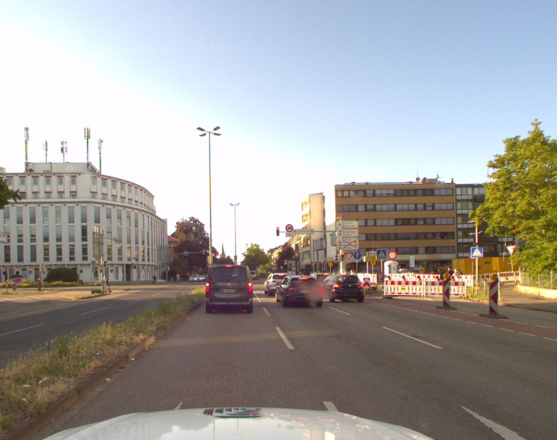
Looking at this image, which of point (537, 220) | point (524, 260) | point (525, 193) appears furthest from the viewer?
point (525, 193)

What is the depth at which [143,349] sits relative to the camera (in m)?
6.59

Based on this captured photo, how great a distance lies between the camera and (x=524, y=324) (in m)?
11.2

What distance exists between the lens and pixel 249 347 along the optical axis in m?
7.22

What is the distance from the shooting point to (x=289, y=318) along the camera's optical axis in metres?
12.1

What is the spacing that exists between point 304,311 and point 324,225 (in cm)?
6597

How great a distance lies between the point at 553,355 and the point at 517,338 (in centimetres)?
190

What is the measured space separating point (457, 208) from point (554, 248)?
60.9 metres

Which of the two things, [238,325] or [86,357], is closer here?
[86,357]

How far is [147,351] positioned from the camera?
6.50 metres

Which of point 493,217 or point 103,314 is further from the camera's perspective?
point 493,217

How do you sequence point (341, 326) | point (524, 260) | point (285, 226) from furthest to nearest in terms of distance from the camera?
point (285, 226) → point (524, 260) → point (341, 326)

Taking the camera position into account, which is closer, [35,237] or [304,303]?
[304,303]

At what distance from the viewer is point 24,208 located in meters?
62.2

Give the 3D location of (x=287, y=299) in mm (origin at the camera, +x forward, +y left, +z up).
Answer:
(15210, -299, -3376)

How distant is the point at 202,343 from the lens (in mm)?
7397

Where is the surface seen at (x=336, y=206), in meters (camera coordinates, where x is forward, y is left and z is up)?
(72.80, -10.55, 2.16)

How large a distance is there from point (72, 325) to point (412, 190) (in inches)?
2950

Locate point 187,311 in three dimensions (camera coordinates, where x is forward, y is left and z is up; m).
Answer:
(12.80, 3.46, -3.36)

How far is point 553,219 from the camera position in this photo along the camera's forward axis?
20.5 meters

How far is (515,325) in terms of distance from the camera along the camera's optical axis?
10.9 metres

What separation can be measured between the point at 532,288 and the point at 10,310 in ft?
94.9

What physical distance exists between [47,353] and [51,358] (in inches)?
38.2
